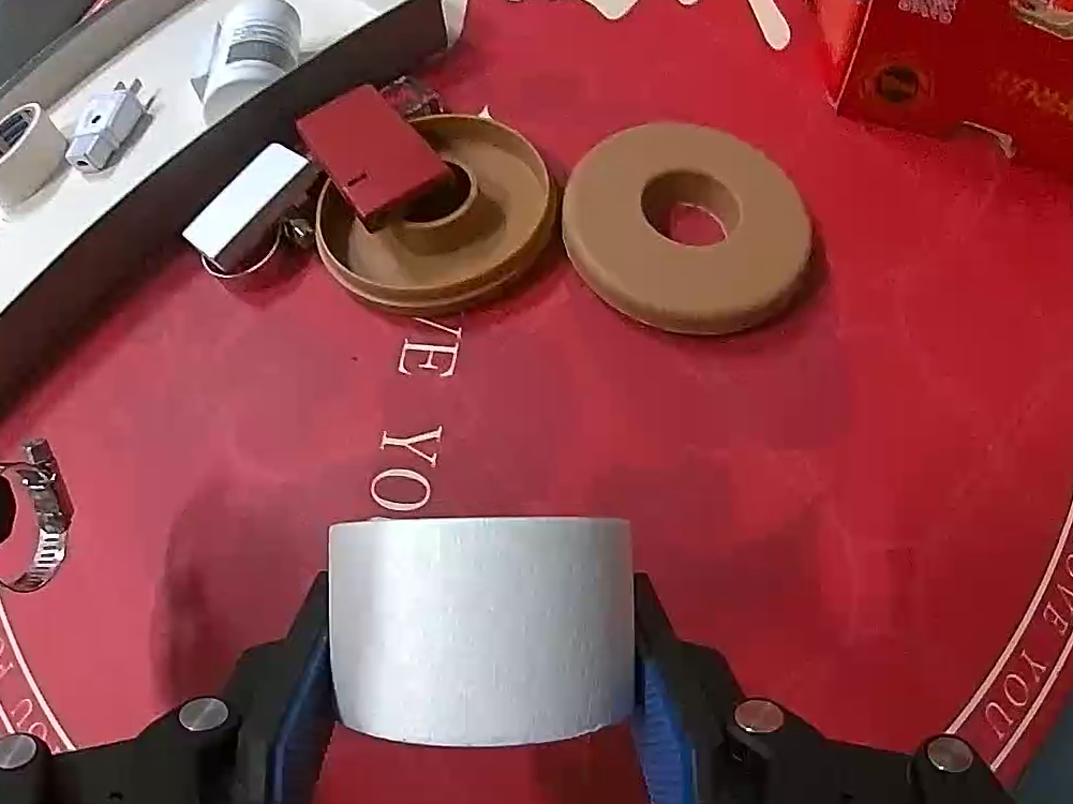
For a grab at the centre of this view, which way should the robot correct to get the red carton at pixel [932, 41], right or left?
right
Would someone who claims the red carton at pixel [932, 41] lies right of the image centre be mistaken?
no
